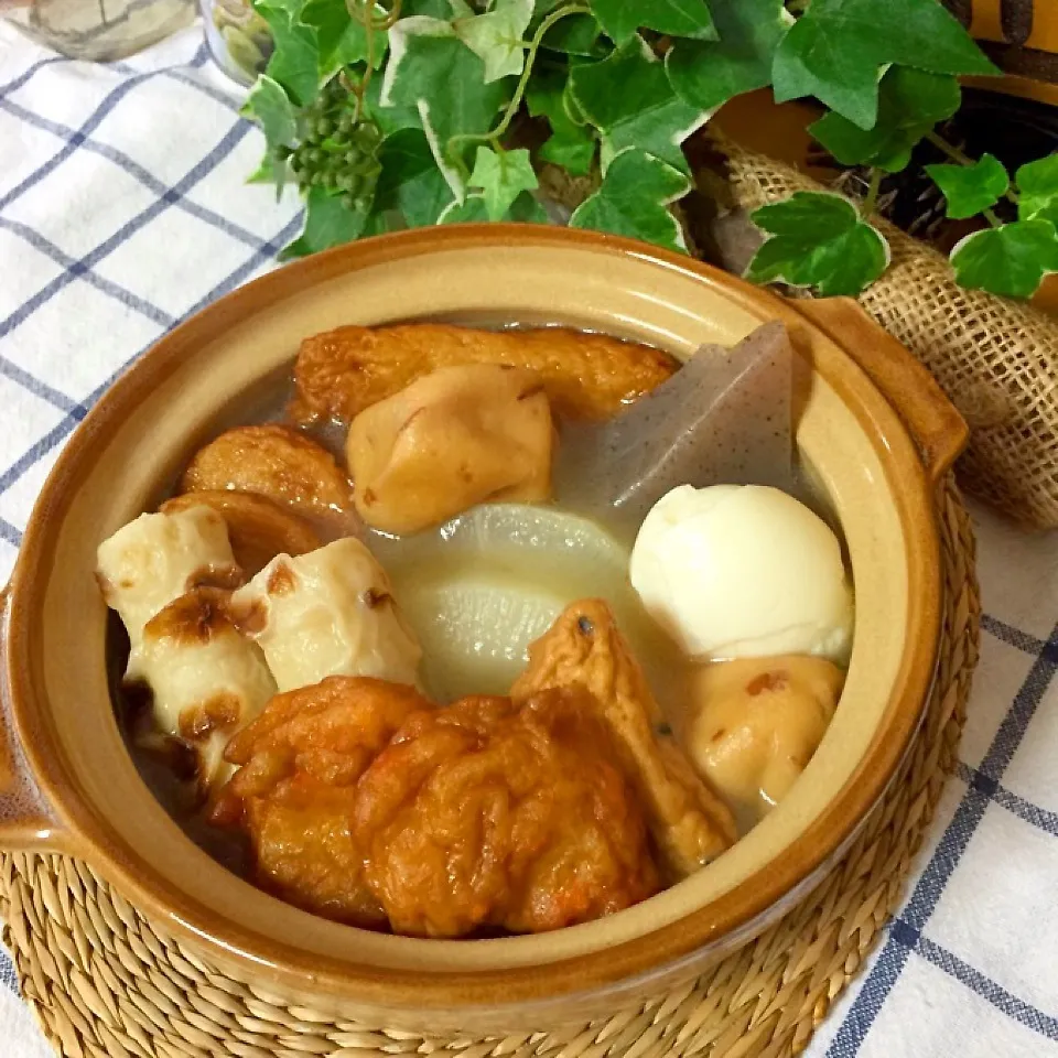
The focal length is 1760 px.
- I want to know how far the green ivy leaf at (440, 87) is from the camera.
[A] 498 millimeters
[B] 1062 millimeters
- [A] 498 millimeters
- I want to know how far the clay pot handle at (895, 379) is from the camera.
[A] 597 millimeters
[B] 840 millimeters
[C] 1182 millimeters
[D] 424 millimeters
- [D] 424 millimeters
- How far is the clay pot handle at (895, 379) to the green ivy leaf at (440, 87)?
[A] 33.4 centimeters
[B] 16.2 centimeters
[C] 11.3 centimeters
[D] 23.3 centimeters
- [B] 16.2 centimeters
